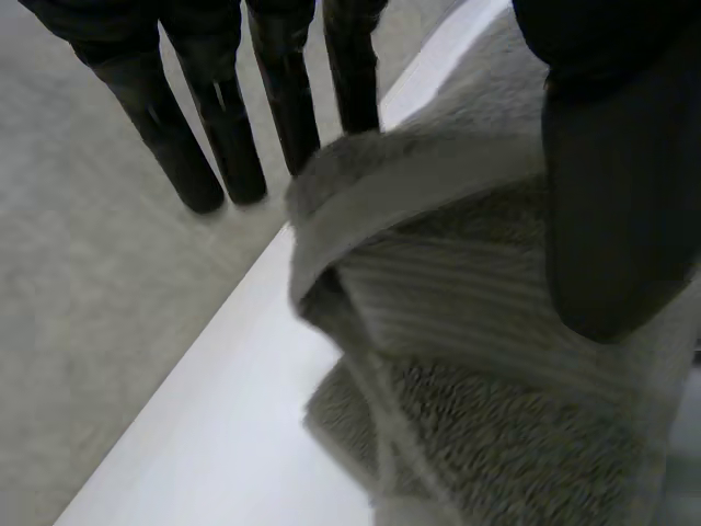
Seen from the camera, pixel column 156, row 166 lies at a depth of 22.0 inches.
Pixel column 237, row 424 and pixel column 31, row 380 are 11.6 inches apart.
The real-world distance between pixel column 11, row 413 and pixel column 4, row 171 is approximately 10.7 inches.
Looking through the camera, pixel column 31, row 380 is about 19.2 inches away.
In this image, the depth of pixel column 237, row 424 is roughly 14.5 inches.
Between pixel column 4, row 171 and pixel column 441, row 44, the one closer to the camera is pixel column 4, row 171.
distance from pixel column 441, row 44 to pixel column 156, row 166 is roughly 18.9 inches
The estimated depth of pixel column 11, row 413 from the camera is 18.8 inches.
